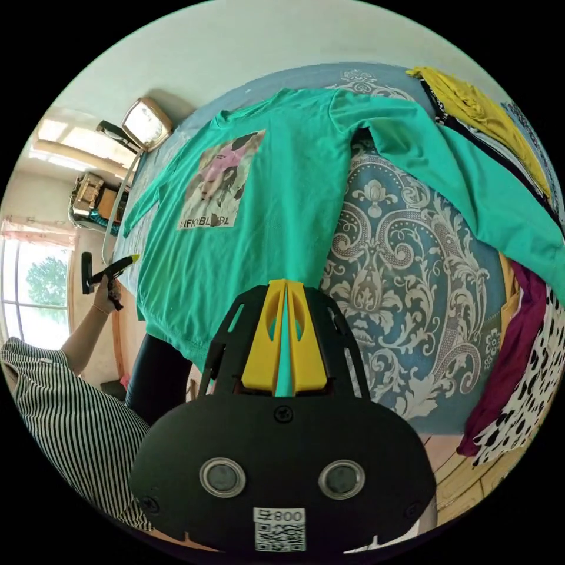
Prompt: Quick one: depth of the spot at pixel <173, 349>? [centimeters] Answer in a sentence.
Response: In camera coordinates, the spot at pixel <173, 349> has a depth of 47 centimeters.

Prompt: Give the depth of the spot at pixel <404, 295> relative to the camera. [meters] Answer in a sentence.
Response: Looking through the camera, the spot at pixel <404, 295> is about 0.22 meters away.

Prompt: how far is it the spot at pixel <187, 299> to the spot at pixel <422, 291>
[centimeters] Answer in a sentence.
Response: The actual distance between the spot at pixel <187, 299> and the spot at pixel <422, 291> is close to 52 centimeters.

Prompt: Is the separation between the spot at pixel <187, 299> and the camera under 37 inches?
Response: yep

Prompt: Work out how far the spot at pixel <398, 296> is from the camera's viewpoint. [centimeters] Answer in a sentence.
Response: Looking through the camera, the spot at pixel <398, 296> is about 22 centimeters away.

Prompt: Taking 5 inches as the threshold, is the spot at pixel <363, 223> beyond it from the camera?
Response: yep

